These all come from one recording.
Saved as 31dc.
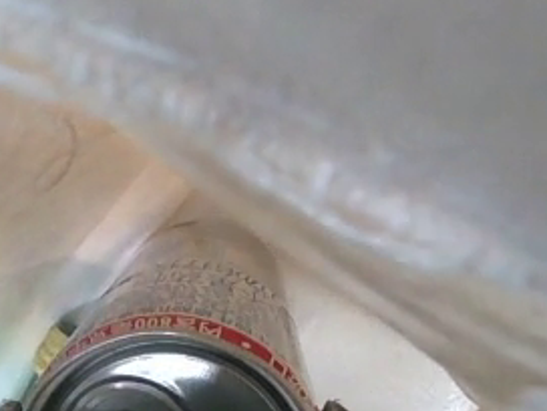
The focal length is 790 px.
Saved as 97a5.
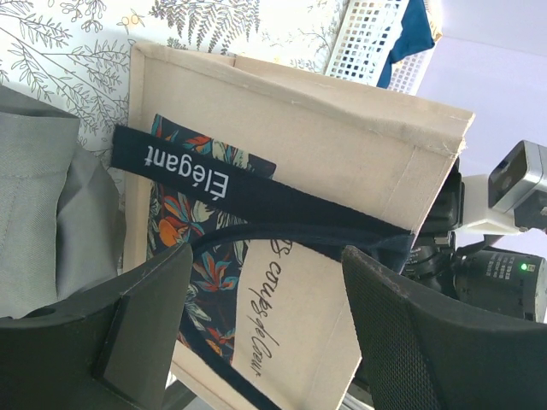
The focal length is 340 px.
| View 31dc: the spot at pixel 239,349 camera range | 121 mm |
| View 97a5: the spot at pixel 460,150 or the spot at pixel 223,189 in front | The spot at pixel 460,150 |
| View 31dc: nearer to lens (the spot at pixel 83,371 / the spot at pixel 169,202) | The spot at pixel 83,371 |
